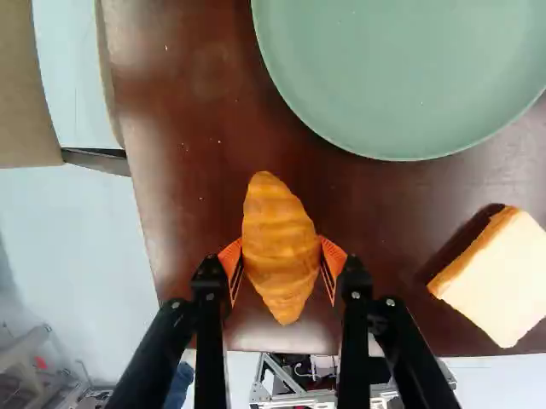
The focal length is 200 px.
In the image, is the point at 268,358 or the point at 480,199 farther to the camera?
the point at 268,358

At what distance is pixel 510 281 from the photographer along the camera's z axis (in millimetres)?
186

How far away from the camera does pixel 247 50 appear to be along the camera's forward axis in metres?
0.174

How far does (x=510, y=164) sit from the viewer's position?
7.08 inches

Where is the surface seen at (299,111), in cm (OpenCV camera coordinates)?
(1.7, -8.5, 16.9)

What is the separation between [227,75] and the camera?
18.1cm

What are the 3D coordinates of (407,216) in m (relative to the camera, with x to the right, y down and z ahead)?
(0.125, 0.004, 0.199)

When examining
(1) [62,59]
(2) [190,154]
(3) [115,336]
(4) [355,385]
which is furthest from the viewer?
(3) [115,336]

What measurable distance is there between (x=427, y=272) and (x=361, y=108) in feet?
0.584

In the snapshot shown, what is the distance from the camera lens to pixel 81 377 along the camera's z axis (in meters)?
1.447

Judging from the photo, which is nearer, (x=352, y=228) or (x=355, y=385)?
(x=355, y=385)

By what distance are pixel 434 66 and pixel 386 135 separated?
2.56 inches

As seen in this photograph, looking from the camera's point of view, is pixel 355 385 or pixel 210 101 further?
pixel 210 101

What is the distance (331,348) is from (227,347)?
0.130m

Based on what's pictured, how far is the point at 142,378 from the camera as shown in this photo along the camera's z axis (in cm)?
8.3

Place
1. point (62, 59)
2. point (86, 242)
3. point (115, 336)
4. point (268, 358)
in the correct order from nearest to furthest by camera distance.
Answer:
point (268, 358) → point (62, 59) → point (86, 242) → point (115, 336)

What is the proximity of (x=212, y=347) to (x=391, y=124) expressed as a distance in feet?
0.668

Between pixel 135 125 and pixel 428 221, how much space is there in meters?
0.305

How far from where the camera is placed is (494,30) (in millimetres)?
148

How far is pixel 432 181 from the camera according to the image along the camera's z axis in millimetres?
189

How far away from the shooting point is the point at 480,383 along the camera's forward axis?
1.092 m

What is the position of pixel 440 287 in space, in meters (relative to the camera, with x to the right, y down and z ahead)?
(0.158, 0.073, 0.197)

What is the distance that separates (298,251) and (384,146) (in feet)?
0.383
